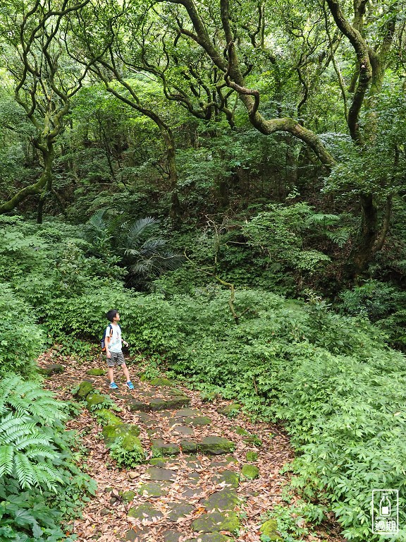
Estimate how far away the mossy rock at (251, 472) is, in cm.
426.2
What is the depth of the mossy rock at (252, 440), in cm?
488.7
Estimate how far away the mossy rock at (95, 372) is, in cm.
616.8
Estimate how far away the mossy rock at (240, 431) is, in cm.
507.0
